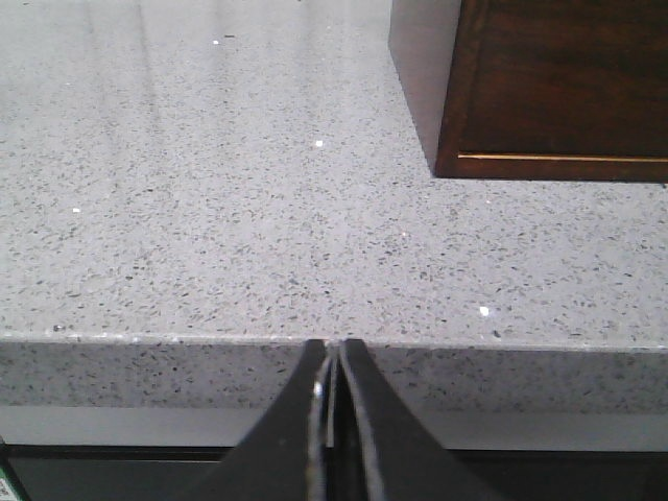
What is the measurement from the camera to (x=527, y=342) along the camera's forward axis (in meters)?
0.189

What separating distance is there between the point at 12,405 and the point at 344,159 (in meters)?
0.200

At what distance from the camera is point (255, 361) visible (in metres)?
0.191

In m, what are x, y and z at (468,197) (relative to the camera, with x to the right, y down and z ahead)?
(0.070, -0.017, 0.269)

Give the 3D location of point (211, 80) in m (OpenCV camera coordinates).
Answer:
(-0.099, -0.119, 0.414)

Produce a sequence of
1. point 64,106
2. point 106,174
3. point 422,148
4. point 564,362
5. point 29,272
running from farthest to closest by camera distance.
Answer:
point 64,106 > point 422,148 > point 106,174 > point 29,272 > point 564,362

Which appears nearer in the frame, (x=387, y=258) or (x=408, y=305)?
(x=408, y=305)

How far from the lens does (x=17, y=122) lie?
340mm

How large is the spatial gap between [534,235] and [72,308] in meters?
0.202

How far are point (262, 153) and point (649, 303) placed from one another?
0.211 m

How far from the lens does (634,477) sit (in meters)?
0.228

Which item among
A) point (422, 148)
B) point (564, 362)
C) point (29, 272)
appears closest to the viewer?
point (564, 362)

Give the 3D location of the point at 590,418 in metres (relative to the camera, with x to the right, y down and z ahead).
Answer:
(0.102, 0.075, 0.207)

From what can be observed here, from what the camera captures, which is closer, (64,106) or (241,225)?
(241,225)

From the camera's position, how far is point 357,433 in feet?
0.261

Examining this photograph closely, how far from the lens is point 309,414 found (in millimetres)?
78

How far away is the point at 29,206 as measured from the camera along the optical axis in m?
0.258

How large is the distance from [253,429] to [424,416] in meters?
0.149

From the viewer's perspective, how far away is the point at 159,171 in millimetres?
288

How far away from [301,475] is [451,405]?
155 millimetres

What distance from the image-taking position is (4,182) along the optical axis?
0.277 metres

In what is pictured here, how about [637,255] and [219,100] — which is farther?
[219,100]
